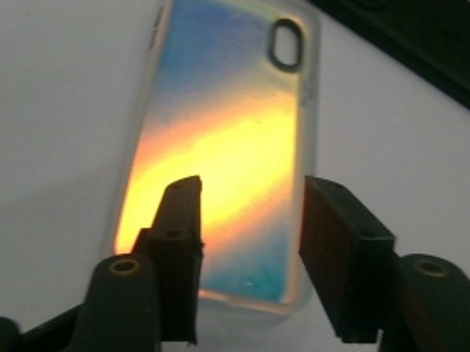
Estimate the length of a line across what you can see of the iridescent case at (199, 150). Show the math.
Actual size ≈ 7.6 cm
Endpoints: (137, 147), (312, 157)
Size in pixels = √((312 − 137)² + (157 − 147)²) = 175 px
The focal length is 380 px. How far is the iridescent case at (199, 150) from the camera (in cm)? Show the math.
Distance from the camera = focal length × actual size / size in pixels = 380 × 7.6 / 175 = 16.5 cm
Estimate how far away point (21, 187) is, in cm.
12.3
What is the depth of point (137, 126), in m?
0.14
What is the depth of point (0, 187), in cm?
12.1
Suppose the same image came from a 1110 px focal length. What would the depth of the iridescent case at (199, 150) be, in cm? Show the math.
Distance from the camera = focal length × actual size / size in pixels = 1110 × 7.6 / 175 = 48.2 cm
